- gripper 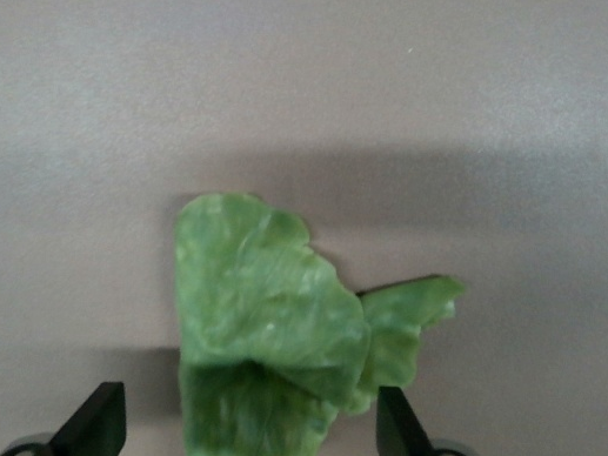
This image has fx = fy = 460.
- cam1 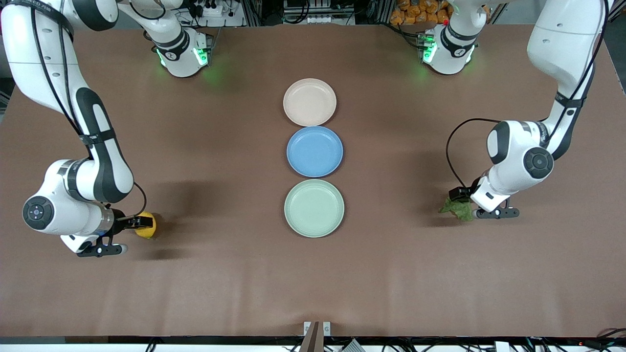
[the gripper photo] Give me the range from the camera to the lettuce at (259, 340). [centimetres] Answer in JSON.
{"value_cm": 15.8}

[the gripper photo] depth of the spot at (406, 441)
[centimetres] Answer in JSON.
{"value_cm": 11.8}

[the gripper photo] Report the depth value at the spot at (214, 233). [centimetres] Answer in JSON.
{"value_cm": 15.6}

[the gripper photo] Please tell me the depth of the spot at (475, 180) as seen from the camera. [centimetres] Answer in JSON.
{"value_cm": 17.4}

